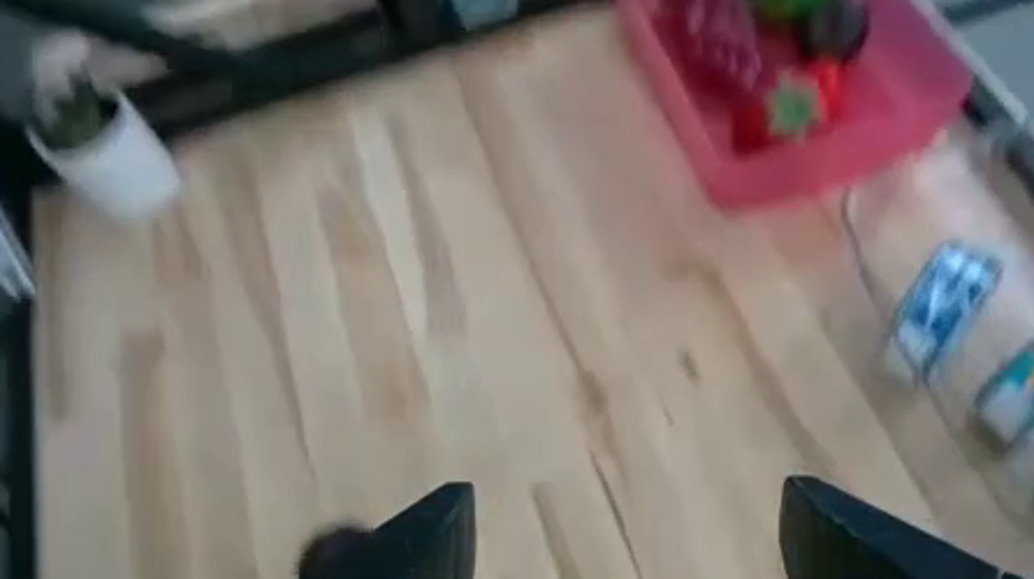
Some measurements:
Q1. Tell me how long the strawberry at x=780, y=116 is, end to end. In mm, please.
A1. approx. 62 mm

Q2. How much is the distance from the strawberry at x=780, y=116 to the pink tray at x=909, y=77? In mm, please.
A2. approx. 128 mm

Q3. What's the grasp width for the strawberry at x=780, y=116? In mm, please.
A3. approx. 42 mm

Q4. How far away from the viewer does the pink tray at x=909, y=77 sit? In mm, please.
A4. approx. 561 mm

Q5. For this image, determine the depth of the strawberry at x=780, y=116. In mm, please.
A5. approx. 515 mm

